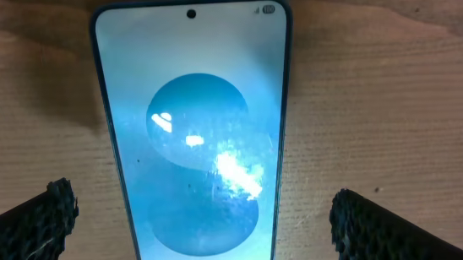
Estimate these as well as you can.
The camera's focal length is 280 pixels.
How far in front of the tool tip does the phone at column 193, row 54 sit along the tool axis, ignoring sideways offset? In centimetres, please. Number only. 3
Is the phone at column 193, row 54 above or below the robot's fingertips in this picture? above
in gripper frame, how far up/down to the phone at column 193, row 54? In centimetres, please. 4 up
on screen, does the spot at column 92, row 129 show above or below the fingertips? above
